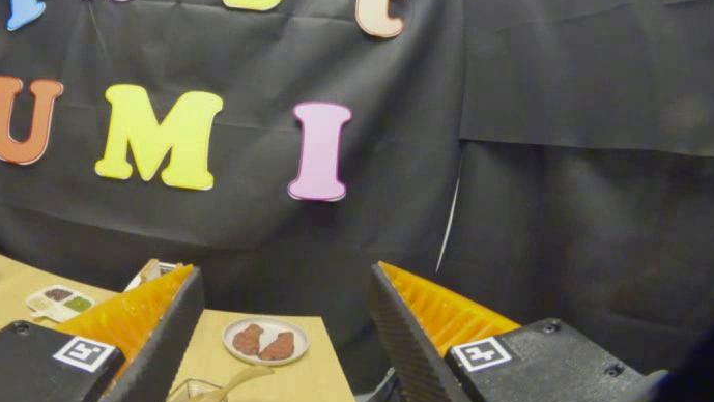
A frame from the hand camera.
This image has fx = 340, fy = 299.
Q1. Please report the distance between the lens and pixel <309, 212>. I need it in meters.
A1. 0.971 meters

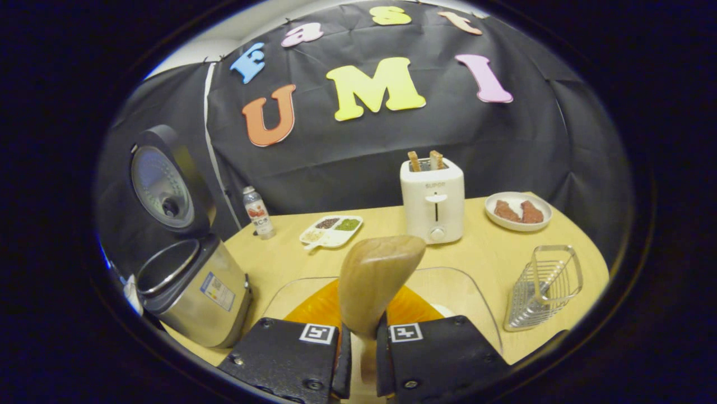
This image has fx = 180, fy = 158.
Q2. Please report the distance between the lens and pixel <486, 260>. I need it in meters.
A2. 0.262 meters

